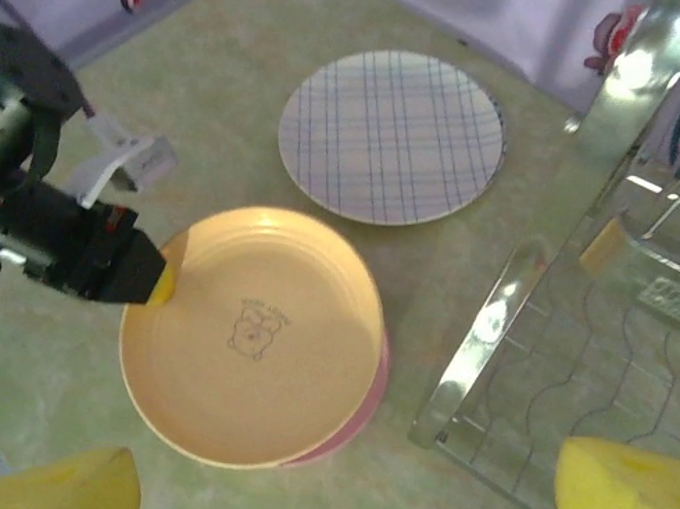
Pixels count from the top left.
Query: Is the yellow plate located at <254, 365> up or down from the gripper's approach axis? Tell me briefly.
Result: It's down.
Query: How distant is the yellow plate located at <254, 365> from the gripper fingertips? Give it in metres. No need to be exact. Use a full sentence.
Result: From the fingertips, the distance to the yellow plate located at <254, 365> comes to 0.34 metres.
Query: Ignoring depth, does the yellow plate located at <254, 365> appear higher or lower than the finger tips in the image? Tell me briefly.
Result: The yellow plate located at <254, 365> is higher in the image.
